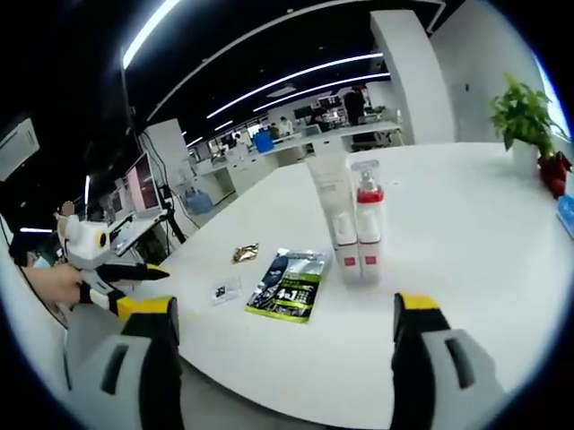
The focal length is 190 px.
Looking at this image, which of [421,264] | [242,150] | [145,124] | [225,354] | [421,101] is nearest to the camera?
[225,354]

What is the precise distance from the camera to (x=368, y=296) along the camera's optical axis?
230mm

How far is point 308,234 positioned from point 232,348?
29.4 centimetres

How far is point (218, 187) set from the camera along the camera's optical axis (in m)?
3.812

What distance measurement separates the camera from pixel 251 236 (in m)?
0.510

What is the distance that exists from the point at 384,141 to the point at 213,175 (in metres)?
3.408

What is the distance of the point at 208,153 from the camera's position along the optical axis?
5.365 m

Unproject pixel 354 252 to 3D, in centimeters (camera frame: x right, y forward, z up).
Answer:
(9.0, 22.9, -5.0)

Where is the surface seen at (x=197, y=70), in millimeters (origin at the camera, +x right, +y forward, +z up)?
(-1487, 2239, 2447)

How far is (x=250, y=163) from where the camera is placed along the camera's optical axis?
9.464 feet

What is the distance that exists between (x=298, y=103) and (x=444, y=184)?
5.614m

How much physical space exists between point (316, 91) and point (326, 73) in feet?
2.312

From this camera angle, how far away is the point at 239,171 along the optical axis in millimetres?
3022

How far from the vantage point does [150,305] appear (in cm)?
7.7

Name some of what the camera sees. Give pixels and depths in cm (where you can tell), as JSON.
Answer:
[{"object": "red-collared clear bottle", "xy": [368, 223]}, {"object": "tall white tube", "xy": [330, 199], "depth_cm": 26.0}]

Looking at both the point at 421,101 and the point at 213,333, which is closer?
the point at 213,333

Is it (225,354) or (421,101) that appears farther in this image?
(421,101)

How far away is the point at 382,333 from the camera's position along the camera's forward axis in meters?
0.171
